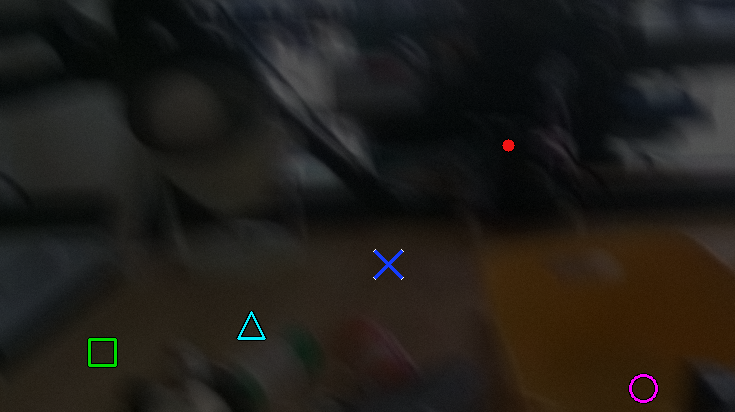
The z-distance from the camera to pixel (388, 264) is 66.4 centimeters.
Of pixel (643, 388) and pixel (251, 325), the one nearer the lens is pixel (643, 388).
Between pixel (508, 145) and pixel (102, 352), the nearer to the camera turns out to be pixel (102, 352).
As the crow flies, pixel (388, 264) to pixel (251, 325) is 14.3 centimeters.
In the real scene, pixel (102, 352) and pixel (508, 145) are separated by 40.5 centimeters, point to point.
